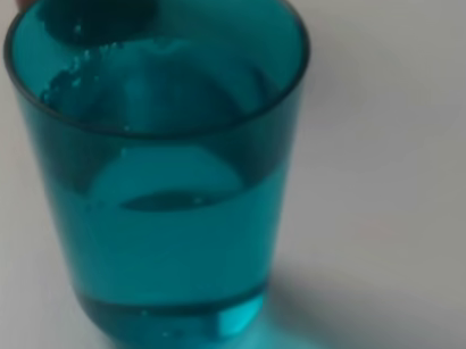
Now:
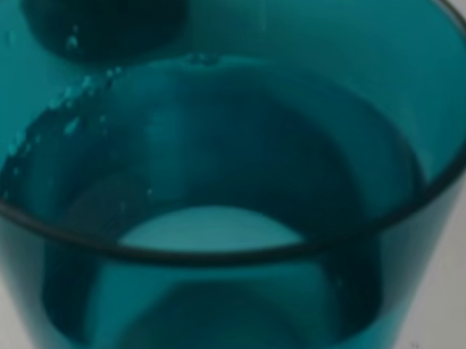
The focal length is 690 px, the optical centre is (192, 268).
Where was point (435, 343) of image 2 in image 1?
[332, 252]
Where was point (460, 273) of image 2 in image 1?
[355, 205]
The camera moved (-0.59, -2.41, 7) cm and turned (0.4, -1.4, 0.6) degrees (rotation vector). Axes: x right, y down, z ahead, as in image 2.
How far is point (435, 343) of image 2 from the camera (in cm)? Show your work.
In image 1: (332, 252)
Lens distortion: small
Without the rotation = (332, 252) rotated by (-0.4, 1.4, -0.6) degrees = (349, 255)
Shift in y = 255 - 343 = -88 px
Pixels from centre = 255 - 268 = -13 px
Depth = (focal length * move down - pixels from centre * move ahead) / shift = (690 * (-2.41) - (-13) * 7) / (-88) = (-1662.9 - (-91)) / (-88) = -1571.9 / (-88) = 17.9 cm
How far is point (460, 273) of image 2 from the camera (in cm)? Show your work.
In image 1: (355, 205)
Lens distortion: small
Without the rotation = (355, 205) rotated by (-0.4, 1.4, -0.6) degrees = (372, 208)
Shift in x = 372 - 460 = -88 px
Pixels from centre = 372 - 192 = 180 px
Depth = (focal length * move right - pixels from centre * move ahead) / shift = (690 * (-0.59) - 180 * 7) / (-88) = (-407.1 - 1260) / (-88) = -1667.1 / (-88) = 18.9 cm
